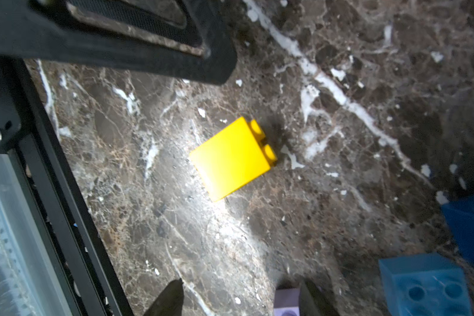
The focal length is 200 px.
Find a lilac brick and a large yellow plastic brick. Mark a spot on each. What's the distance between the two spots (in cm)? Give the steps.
Lilac brick: pixel (286, 300), depth: about 13.2 cm
Large yellow plastic brick: pixel (232, 158), depth: about 11.4 cm
Difference across the image: about 9.3 cm
Depth difference = 13.2 - 11.4 = 1.8 cm
Distance = sqrt(difference across the image^2 + depth difference^2) = sqrt(9.3^2 + 1.8^2) = 9.5 cm
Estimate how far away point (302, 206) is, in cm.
13.7
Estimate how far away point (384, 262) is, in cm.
12.3
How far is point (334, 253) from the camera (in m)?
0.134
